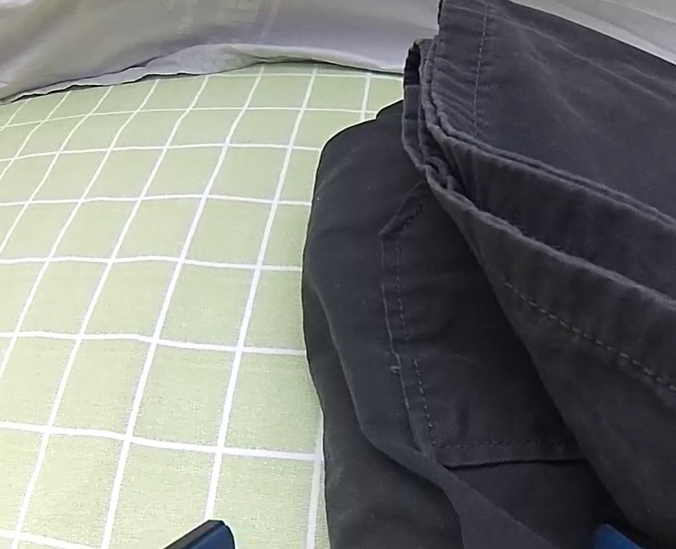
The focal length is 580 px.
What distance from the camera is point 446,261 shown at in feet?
0.638

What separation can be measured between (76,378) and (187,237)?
0.091 m

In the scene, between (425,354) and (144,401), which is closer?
(425,354)

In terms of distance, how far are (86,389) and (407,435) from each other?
0.142 metres

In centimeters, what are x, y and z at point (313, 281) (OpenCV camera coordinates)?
(-0.9, 0.3, 21.8)

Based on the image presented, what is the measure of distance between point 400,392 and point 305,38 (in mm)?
313

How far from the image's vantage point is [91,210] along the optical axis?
30.7 centimetres

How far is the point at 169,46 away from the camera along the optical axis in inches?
16.02

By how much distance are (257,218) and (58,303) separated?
4.27 inches

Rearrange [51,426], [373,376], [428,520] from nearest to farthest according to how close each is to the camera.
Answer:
1. [428,520]
2. [373,376]
3. [51,426]

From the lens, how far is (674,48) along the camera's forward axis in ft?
1.232

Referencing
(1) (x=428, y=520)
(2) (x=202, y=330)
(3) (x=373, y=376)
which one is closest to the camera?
(1) (x=428, y=520)

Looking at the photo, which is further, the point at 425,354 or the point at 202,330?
the point at 202,330

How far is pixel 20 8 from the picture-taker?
361 millimetres

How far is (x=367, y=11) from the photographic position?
39.1cm

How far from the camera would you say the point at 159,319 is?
25.5 centimetres

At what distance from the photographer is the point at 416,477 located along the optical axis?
0.154 meters

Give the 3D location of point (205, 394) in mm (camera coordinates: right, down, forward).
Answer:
(-54, 46, 228)

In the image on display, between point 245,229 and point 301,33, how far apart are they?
0.624 ft

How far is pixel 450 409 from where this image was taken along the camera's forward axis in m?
0.173

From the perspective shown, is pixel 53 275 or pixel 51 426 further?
pixel 53 275

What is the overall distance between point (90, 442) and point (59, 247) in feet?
0.397

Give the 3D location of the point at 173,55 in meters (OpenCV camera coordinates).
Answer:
(-0.125, -0.169, 0.410)
